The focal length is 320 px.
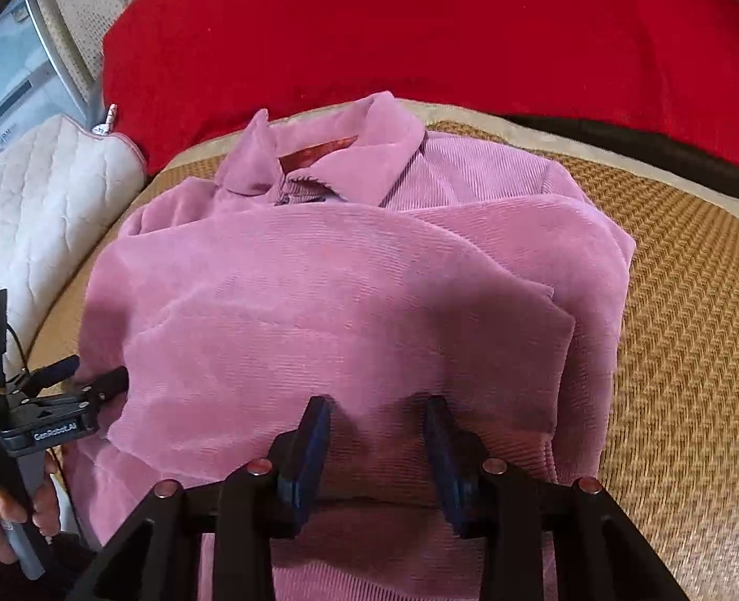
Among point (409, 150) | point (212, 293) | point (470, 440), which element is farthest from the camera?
point (409, 150)

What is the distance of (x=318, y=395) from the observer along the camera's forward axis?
0.119m

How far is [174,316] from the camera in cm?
14.8

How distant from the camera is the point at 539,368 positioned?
3.78 inches

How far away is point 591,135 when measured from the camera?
22.0cm

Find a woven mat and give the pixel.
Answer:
(695, 319)

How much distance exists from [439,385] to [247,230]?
4.52 inches

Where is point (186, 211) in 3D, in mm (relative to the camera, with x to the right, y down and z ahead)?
(-157, -78, 238)

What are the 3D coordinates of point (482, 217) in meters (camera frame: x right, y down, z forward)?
(0.048, -0.035, 0.127)

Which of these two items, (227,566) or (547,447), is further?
(547,447)

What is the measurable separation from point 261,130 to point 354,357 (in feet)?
0.635

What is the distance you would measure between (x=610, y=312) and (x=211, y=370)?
0.170 m

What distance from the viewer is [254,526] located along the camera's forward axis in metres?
0.053

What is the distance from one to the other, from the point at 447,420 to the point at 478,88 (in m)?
0.311

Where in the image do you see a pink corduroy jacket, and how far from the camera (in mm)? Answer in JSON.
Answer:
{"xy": [348, 287], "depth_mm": 126}

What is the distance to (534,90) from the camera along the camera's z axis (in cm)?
23.5

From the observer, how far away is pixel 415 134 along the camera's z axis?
188 mm

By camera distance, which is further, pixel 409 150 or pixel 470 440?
pixel 409 150

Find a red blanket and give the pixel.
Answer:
(422, 30)

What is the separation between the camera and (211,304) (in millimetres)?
143
